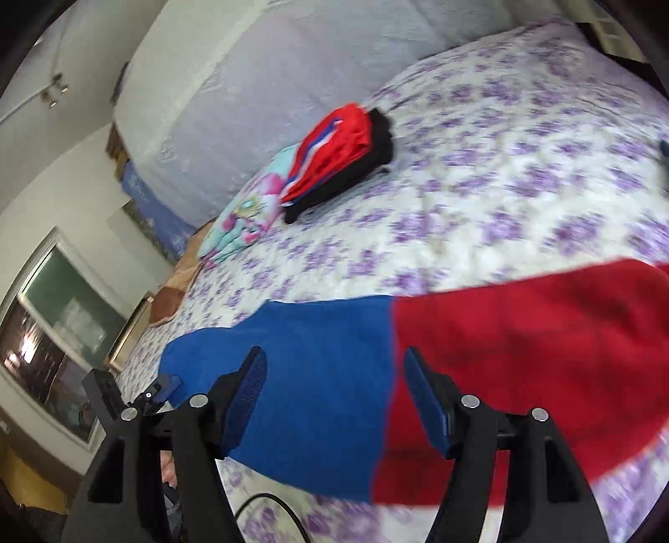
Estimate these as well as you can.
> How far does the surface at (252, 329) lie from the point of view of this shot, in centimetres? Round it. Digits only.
33
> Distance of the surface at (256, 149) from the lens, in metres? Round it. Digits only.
0.90
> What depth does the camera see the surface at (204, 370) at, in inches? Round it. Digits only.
13
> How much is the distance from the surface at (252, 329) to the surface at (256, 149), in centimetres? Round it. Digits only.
86
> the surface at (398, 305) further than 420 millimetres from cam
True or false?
false
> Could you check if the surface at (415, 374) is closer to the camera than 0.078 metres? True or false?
false
